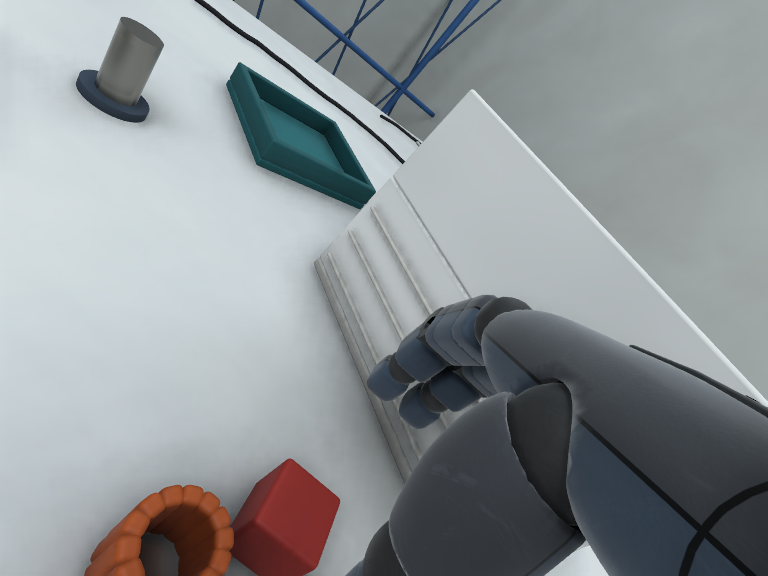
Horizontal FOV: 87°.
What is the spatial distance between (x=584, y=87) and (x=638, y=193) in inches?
17.59

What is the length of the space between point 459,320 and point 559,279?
0.274ft

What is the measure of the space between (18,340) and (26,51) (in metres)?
0.203

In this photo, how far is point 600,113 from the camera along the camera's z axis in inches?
53.62

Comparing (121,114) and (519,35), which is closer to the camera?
(121,114)

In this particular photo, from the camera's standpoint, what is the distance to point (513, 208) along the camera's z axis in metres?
0.206

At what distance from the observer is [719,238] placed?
3.636 feet

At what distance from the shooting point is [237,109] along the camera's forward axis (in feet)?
1.242

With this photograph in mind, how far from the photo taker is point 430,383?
166 millimetres

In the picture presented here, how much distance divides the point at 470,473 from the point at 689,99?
61.61 inches

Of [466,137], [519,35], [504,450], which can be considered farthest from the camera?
[519,35]

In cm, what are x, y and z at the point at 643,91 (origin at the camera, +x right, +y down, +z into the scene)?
(83.0, -62.8, 128.7)

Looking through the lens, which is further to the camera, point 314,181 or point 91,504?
point 314,181

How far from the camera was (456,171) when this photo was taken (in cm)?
23.2

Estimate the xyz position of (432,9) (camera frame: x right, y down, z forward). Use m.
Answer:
(0.228, -1.309, 1.892)

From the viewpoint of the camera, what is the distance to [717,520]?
0.041 metres

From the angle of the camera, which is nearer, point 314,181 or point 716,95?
point 314,181

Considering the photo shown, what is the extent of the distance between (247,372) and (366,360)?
0.259 ft

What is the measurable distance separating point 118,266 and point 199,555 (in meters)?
0.131

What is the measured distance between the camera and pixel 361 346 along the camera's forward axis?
259mm

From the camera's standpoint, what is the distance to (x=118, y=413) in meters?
0.148

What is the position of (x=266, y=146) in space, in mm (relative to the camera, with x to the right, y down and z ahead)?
(-98, -117, 334)

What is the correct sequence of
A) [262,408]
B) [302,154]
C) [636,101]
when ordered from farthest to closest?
1. [636,101]
2. [302,154]
3. [262,408]
